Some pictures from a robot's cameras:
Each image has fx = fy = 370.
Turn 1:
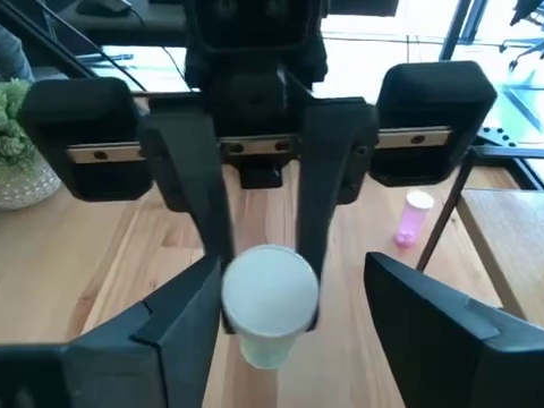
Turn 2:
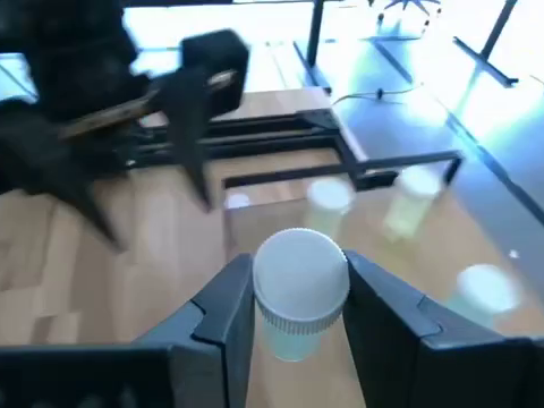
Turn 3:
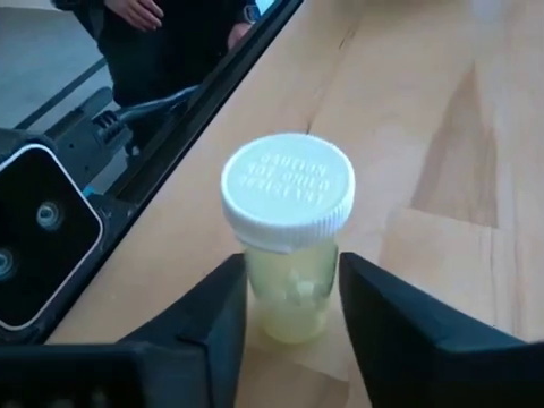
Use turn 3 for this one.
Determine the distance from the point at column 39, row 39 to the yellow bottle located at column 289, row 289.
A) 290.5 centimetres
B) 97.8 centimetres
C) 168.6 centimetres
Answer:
A
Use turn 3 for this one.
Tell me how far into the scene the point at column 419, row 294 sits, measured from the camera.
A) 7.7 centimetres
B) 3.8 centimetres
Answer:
A
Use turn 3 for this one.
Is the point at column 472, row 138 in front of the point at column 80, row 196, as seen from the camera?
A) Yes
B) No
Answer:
B
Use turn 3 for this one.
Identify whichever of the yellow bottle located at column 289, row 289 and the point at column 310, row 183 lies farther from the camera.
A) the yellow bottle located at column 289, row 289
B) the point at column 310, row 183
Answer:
A
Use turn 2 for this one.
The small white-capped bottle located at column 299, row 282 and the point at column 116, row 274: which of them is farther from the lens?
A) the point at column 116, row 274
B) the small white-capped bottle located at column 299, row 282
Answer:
A
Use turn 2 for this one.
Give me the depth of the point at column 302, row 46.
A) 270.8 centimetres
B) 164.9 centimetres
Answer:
A
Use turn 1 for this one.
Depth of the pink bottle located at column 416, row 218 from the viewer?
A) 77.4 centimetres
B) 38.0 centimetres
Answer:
B
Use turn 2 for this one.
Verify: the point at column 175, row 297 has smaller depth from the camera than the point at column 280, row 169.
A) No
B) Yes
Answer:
B
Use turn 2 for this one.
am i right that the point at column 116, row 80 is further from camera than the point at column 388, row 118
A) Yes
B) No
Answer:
B
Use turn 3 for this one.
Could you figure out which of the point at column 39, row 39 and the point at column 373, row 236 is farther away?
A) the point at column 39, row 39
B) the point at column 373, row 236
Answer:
A
